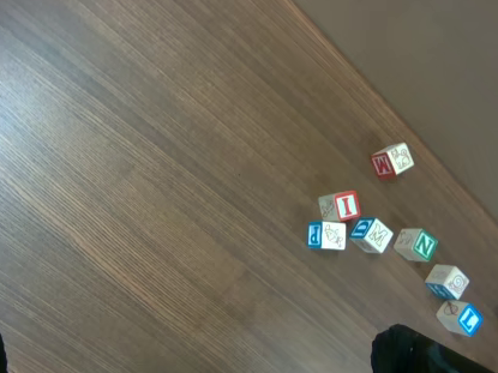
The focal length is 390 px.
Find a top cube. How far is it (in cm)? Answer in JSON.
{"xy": [391, 160], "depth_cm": 45.9}
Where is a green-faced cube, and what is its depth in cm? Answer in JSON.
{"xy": [415, 245], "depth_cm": 46.1}
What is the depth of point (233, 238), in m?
0.43
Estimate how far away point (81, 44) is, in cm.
40.4
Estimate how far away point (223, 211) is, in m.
0.43
